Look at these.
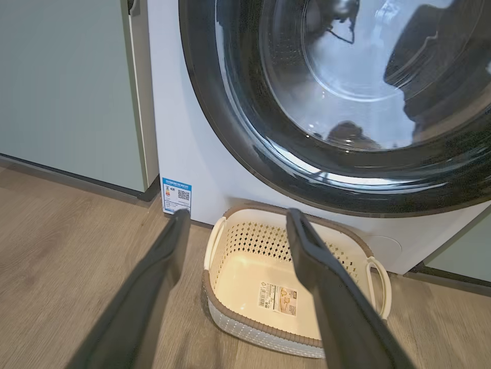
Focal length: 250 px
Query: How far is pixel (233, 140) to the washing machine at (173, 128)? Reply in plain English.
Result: My estimate is 12.1cm.
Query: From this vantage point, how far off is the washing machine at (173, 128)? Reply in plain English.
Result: Roughly 44.1cm.
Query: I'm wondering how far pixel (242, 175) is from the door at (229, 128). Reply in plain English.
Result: ~12.1cm
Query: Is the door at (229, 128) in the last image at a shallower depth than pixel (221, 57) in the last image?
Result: no
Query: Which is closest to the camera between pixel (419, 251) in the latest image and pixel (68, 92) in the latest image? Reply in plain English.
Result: Pixel (68, 92) in the latest image, I think.
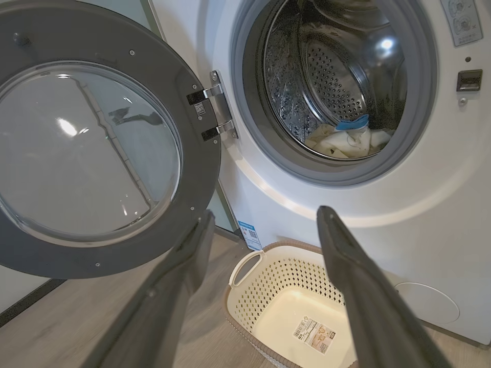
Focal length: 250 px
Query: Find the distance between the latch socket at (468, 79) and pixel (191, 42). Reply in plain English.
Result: Somewhere around 42.9cm.
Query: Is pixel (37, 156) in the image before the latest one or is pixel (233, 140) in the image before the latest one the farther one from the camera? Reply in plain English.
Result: Pixel (37, 156) in the image before the latest one, I'd say.
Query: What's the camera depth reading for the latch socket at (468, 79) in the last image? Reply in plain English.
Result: Looks like 23.5cm.
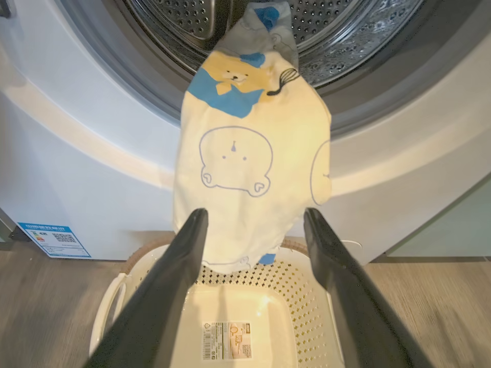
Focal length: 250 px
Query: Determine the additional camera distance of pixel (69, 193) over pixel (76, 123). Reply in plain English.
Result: 6.8cm more distance.
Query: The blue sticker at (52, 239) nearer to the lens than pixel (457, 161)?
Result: no
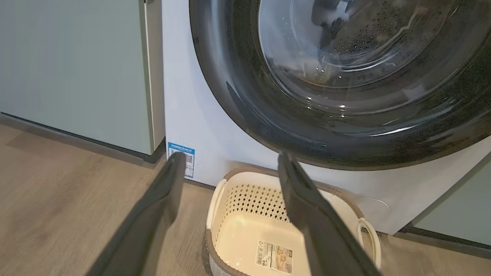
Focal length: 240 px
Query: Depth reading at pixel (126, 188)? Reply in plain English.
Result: Around 63.3cm.
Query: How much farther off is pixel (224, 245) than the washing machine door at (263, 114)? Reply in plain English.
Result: The gap is 13.2cm.
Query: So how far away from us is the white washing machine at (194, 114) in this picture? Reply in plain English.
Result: It's about 48.5cm away.
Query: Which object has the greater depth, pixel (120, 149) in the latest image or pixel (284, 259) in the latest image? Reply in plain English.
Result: That's pixel (120, 149) in the latest image.
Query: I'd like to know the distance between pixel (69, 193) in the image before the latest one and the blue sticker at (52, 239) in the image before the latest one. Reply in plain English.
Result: About 14.2cm apart.
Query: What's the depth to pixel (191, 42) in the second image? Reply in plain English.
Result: It's 46.0cm away.
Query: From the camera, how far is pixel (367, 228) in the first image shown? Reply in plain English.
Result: I'd say 51.1cm.
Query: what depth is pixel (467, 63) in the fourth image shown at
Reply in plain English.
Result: 31.5cm or so.
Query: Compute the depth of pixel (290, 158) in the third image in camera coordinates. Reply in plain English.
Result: That's 23.5cm.
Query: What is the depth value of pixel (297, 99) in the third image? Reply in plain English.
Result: Approximately 23.6cm.
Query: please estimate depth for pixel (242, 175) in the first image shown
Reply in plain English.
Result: Approximately 48.2cm.
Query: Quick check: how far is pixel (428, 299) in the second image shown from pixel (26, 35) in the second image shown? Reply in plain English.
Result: Somewhere around 74.9cm.
